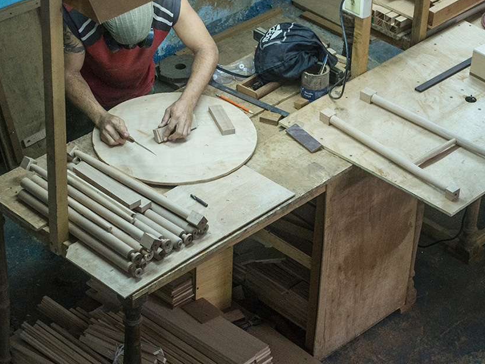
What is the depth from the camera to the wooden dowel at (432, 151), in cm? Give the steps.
Edges: (415, 164), (456, 139)
True size parallel to the image plane ≈ 20.4 cm
Apparent size = sqrt((456 - 415)^2 + (164 - 139)^2) = 48 px
Focal length ≈ 840 px
Depth = focal length * true size / apparent size = 840 * 20.4 / 48 = 357.0 cm
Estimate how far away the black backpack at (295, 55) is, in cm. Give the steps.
Edges: (253, 58), (337, 59)
True size parallel to the image plane ≈ 39.9 cm
Apparent size = sqrt((337 - 253)^2 + (59 - 58)^2) = 84 px
Depth = focal length * true size / apparent size = 840 * 39.9 / 84 = 399.0 cm
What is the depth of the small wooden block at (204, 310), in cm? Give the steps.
Edges: (181, 307), (222, 313)
True size parallel to the image plane ≈ 19.5 cm
Apparent size = sqrt((222 - 181)^2 + (313 - 307)^2) = 41 px
Depth = focal length * true size / apparent size = 840 * 19.5 / 41 = 399.5 cm
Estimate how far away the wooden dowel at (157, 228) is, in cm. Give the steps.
Edges: (139, 213), (181, 247)
True size parallel to the image plane ≈ 20.1 cm
Apparent size = sqrt((181 - 139)^2 + (247 - 213)^2) = 54 px
Depth = focal length * true size / apparent size = 840 * 20.1 / 54 = 312.7 cm
